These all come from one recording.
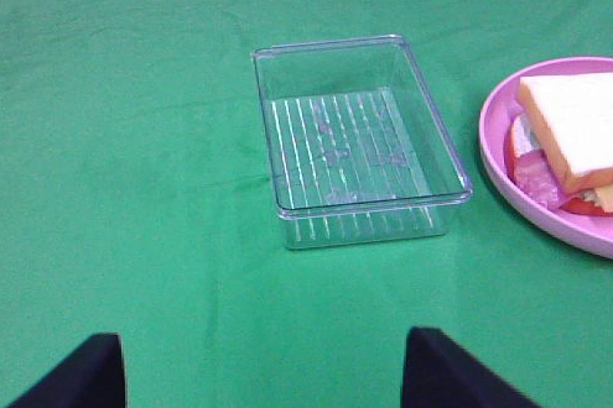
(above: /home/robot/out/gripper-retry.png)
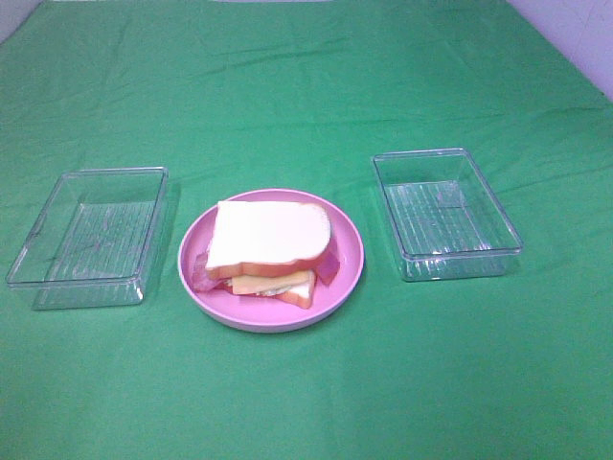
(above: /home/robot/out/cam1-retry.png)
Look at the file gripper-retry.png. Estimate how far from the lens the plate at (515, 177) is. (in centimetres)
46.0 centimetres.
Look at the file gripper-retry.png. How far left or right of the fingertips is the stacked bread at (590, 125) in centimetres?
23.9 centimetres to the right.
